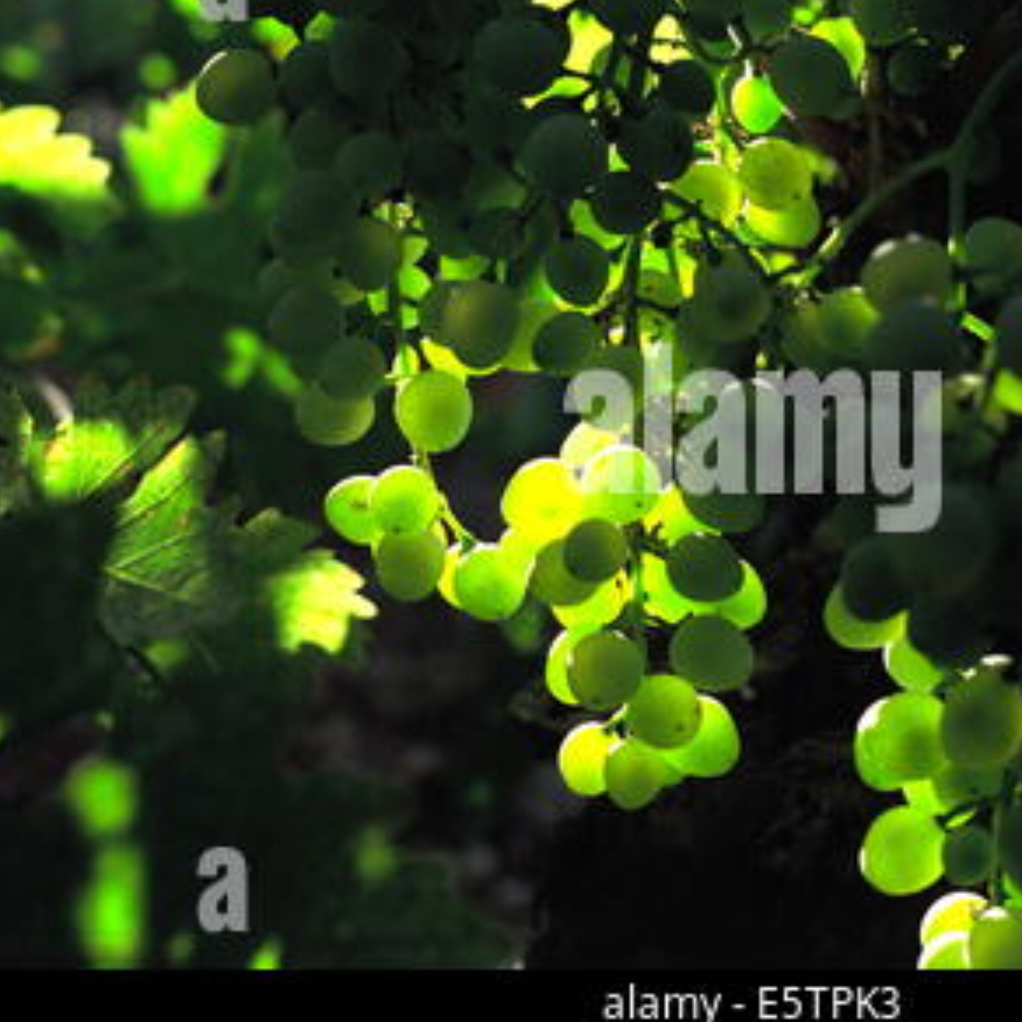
the green grape located at column 985, row 722 width (real) (centimetres): 1.5
distant one of the green leaf located at column 169, row 551, the green grape located at column 985, row 722: green leaf
